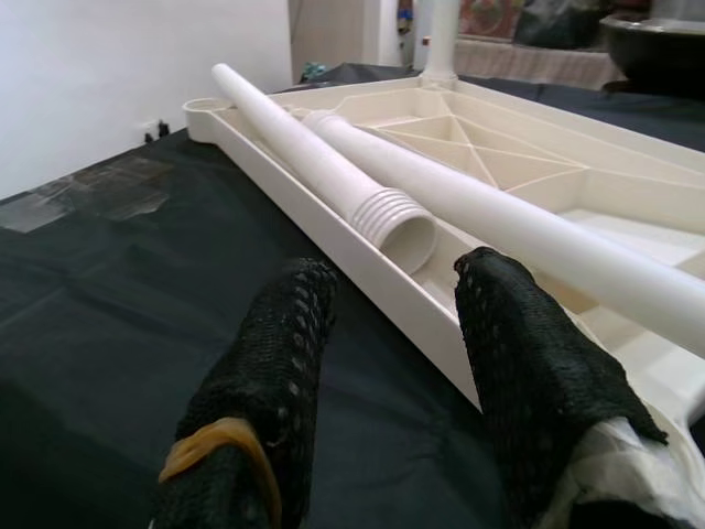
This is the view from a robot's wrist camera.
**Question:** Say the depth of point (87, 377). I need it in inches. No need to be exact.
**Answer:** 8 inches

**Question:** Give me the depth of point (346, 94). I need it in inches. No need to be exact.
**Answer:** 19 inches

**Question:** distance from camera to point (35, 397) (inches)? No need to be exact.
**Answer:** 7 inches

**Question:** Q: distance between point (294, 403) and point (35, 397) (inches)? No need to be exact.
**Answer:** 7 inches

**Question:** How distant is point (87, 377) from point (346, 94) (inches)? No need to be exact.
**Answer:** 15 inches

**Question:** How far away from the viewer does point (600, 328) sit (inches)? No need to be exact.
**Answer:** 8 inches

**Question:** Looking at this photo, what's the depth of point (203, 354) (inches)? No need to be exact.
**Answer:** 8 inches

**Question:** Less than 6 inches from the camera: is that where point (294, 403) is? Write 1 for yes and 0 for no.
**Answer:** 1

